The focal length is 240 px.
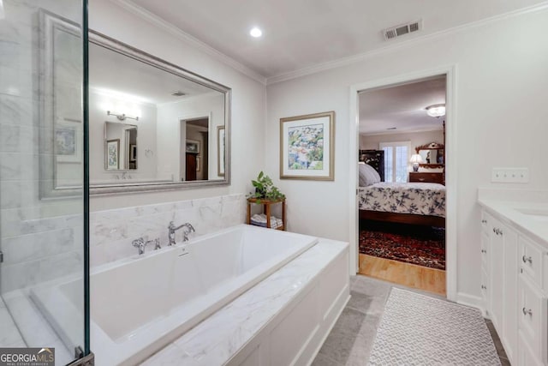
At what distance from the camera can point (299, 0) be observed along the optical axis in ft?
5.71

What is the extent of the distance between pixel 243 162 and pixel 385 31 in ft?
6.18

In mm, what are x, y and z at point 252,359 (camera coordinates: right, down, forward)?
(-89, 718, 985)

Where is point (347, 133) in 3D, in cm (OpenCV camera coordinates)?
(81, -55, 268)

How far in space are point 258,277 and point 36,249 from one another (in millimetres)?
1161

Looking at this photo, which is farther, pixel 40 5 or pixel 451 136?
pixel 451 136

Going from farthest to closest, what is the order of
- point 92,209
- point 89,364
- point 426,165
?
1. point 426,165
2. point 92,209
3. point 89,364

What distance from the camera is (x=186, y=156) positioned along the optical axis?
7.51ft

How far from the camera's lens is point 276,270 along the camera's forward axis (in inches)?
62.2

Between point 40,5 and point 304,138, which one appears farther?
point 304,138

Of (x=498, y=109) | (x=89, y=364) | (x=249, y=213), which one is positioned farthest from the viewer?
(x=249, y=213)

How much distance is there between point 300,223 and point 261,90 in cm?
180

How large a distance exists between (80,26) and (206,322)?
1.21 meters

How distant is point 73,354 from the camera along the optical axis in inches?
30.0

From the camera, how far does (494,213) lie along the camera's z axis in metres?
1.60

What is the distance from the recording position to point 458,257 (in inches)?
83.7

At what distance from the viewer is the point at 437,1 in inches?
68.5

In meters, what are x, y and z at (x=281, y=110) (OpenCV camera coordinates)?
(0.09, -0.94, 3.13)

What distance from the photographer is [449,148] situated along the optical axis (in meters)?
2.12

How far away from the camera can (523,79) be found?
1873mm

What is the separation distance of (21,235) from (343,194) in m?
2.55

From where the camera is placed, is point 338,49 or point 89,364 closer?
point 89,364

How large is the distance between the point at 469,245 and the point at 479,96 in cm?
126
